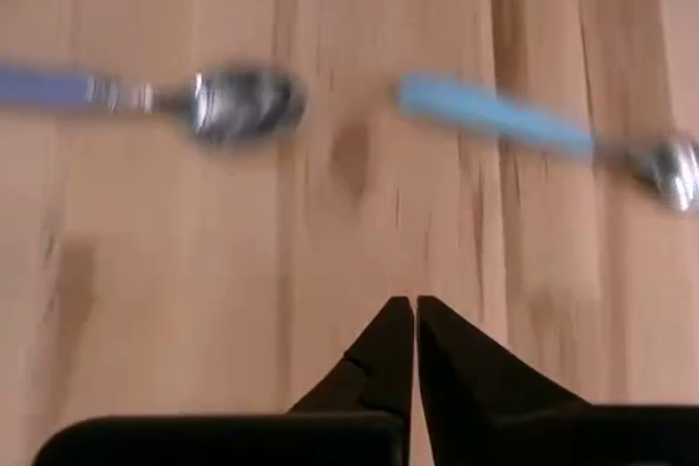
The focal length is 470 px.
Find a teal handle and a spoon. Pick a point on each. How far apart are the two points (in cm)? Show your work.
Teal handle: pixel (435, 97), depth ≈ 19.3 cm
Spoon: pixel (668, 164), depth ≈ 20.8 cm
Difference across the image ≈ 11.0 cm
Depth difference = 20.8 − 19.3 = 1.5 cm
Distance = √(difference across the image² + depth difference²) = √(11.0² + 1.5²) = 11.1 cm
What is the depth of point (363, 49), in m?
0.20
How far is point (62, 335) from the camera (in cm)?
17.0
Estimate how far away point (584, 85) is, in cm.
21.4
